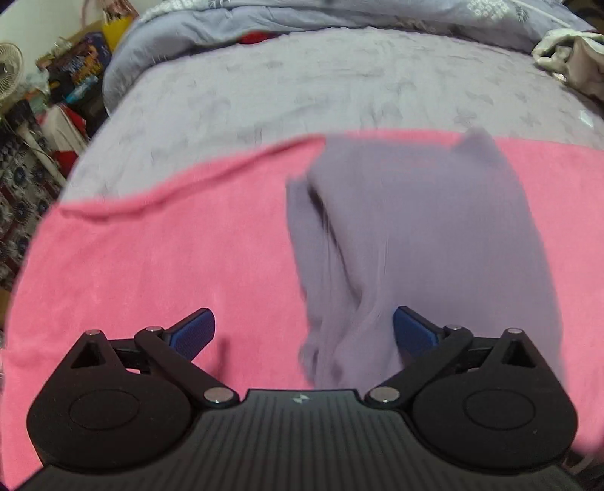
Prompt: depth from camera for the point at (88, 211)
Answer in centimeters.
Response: It's about 24.0 cm away.

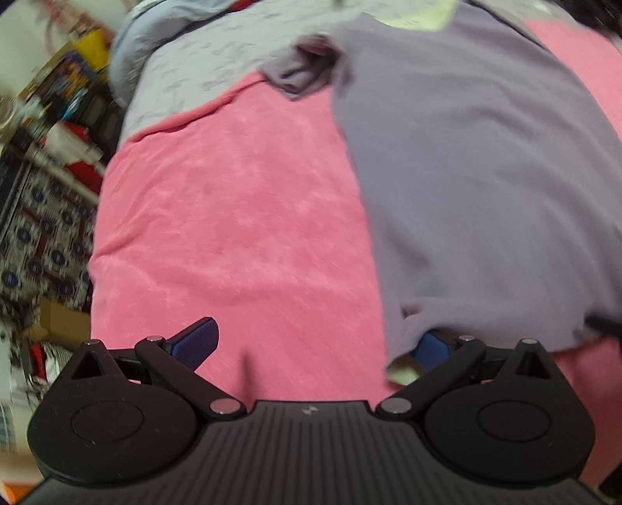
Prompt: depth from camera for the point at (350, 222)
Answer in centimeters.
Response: It's about 20.8 cm away.

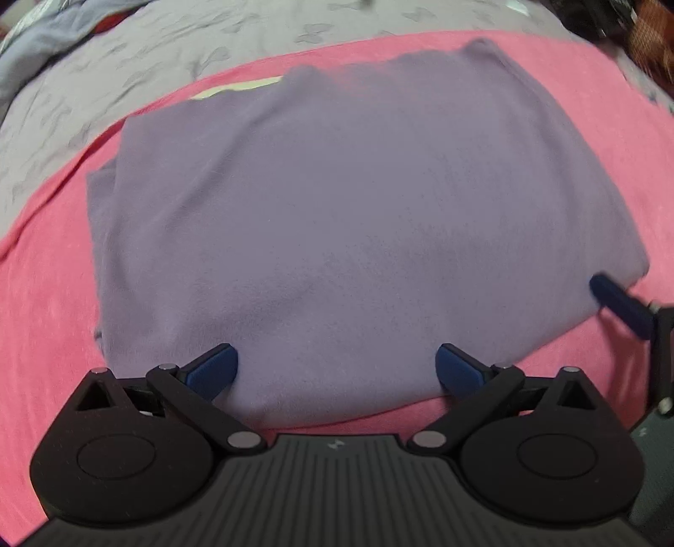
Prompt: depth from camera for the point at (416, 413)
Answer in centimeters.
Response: It's about 13.1 cm away.

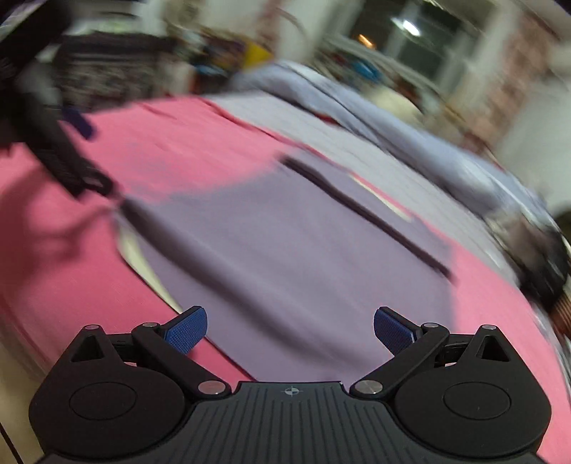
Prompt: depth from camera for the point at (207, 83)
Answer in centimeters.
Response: It's about 158.7 cm away.

